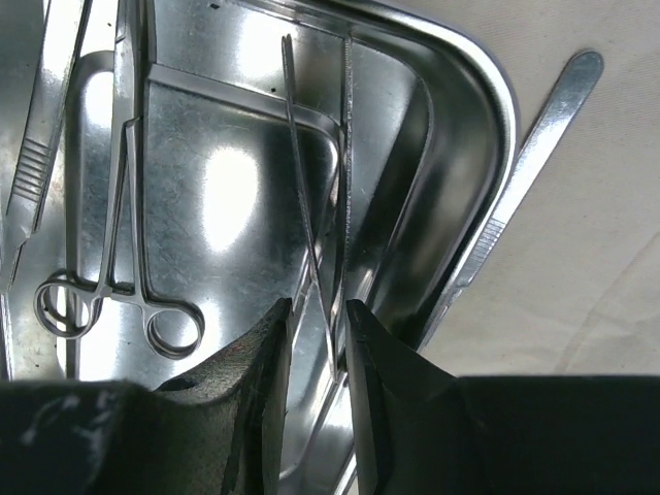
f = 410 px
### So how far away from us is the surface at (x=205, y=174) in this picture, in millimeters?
The camera is 142 millimeters from the surface at (x=205, y=174).

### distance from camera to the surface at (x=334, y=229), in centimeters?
It's about 15.3 centimeters away.

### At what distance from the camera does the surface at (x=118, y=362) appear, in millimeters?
It's roughly 179 millimeters from the lens.

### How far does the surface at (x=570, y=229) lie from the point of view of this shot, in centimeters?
I'd say 15.7 centimeters.

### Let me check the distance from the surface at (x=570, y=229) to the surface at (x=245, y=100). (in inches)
That's roughly 5.2 inches.

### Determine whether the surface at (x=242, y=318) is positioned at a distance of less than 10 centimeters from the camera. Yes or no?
No.

